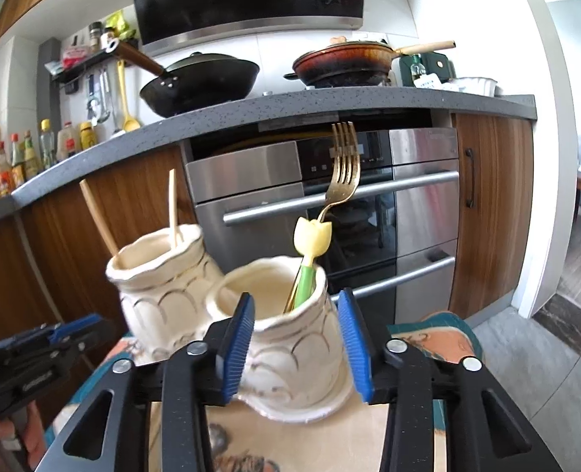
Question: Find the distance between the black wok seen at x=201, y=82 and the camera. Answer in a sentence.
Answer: Its depth is about 53.5cm.

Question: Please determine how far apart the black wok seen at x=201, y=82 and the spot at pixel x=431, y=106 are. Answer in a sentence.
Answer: I'd say 53.3cm.

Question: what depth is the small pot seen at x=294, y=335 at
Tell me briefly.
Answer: 14.0cm from the camera.

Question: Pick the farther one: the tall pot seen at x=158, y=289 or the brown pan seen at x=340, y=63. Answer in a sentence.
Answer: That would be the brown pan.

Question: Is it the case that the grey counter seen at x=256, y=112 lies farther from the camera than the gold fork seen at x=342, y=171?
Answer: Yes

